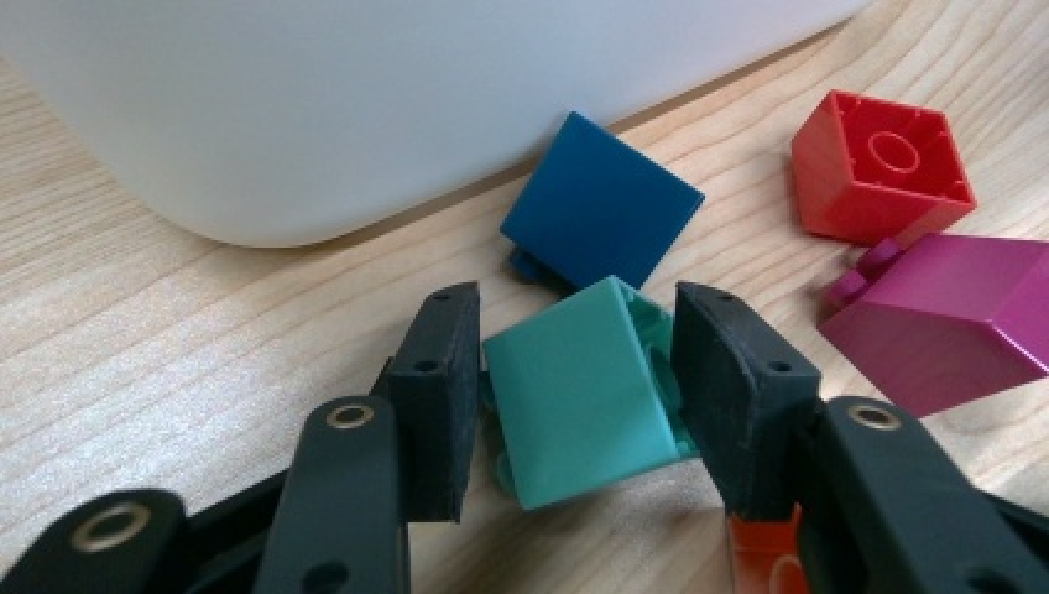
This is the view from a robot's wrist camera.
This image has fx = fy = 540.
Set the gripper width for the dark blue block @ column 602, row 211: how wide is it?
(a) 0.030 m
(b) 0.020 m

a

